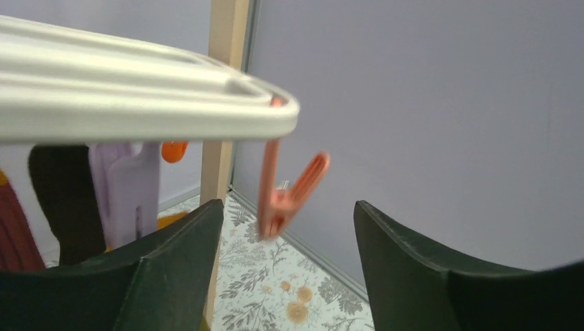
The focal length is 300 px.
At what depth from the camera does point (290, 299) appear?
0.54 metres

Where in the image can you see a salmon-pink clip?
(290, 194)

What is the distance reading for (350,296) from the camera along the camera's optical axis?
57.3 cm

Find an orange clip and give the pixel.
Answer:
(173, 150)

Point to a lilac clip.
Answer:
(127, 186)

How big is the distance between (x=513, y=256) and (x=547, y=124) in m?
0.21

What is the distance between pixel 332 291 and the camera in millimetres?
572

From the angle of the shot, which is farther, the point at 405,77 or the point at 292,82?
the point at 292,82

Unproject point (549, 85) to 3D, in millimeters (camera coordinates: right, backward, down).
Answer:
(326, -372, -106)

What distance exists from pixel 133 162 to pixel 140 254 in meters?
0.08

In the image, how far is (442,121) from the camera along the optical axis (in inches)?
18.18

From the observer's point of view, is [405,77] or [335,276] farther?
[335,276]

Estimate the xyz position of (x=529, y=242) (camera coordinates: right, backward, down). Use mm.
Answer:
(352, -435, 109)

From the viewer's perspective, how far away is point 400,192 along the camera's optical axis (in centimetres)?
53.6

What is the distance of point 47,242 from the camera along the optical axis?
514mm

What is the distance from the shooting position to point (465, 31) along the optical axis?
410 millimetres

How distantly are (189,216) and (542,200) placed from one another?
491mm

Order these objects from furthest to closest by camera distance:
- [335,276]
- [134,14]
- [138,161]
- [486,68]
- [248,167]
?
[248,167]
[335,276]
[134,14]
[486,68]
[138,161]

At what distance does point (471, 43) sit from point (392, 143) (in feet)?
0.61

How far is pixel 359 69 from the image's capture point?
519mm
